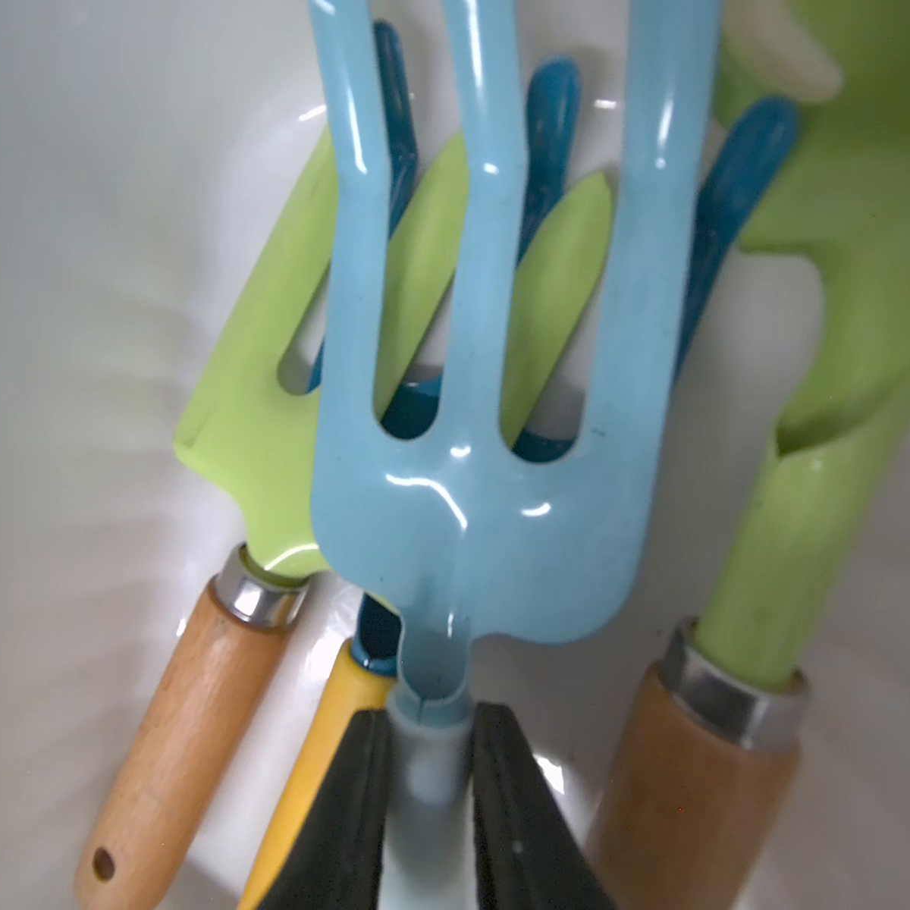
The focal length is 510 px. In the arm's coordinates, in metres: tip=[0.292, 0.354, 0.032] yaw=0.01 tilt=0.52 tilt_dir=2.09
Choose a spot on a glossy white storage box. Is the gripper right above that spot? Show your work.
Glossy white storage box: pixel (77, 149)
Spot straight below the gripper: (419, 743)
Gap right in the picture ≈ -0.054 m
Gap up in the picture ≈ 0.098 m
Picture right, in the arm's axes = (cos(yaw), sin(yaw)) = (cos(0.01), sin(0.01)) = (1.000, 0.010)
Picture up, in the arm's axes = (-sin(yaw), cos(yaw)) = (-0.010, 1.000)
Move = gap right · picture right + gap up · picture up = -0.054 · (1.000, 0.010) + 0.098 · (-0.010, 1.000) = (-0.055, 0.097) m
Goal = tip + move = (0.292, 0.354) + (-0.055, 0.097) = (0.237, 0.451) m
Length of the move = √((-0.055)² + 0.097²) = 0.112 m
Lined up (within 0.02 m)? 0.112 ≥ 0.02, so no
